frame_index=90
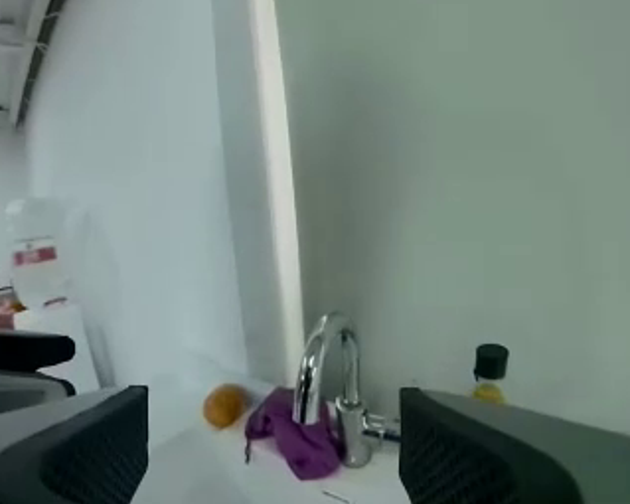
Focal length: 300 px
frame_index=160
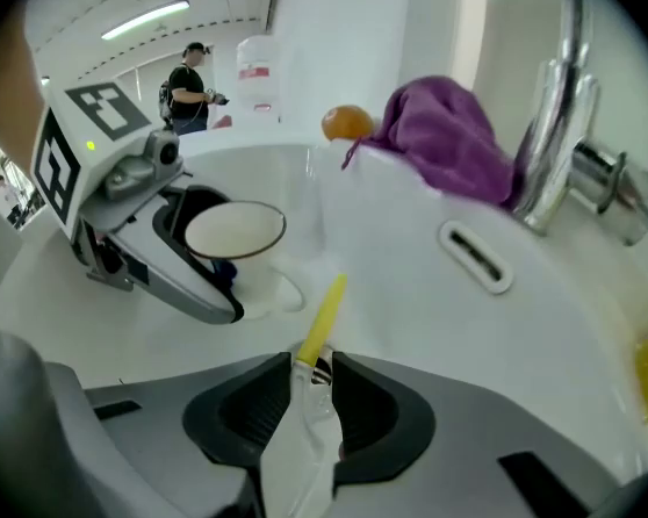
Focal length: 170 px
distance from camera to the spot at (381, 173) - 14cm.
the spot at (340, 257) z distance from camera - 21cm.
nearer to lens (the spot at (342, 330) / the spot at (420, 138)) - The spot at (420, 138).
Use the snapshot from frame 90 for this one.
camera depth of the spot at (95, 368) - 109cm.
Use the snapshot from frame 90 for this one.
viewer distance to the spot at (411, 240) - 48cm.
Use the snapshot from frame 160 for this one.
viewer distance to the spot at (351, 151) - 17cm.
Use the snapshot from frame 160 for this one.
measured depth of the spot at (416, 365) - 11cm.
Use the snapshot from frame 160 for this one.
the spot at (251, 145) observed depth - 25cm.
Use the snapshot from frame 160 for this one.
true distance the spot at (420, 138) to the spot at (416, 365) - 16cm.
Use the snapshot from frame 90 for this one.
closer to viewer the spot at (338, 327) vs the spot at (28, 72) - The spot at (338, 327).
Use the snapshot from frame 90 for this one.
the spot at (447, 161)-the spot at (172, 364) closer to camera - The spot at (447, 161).
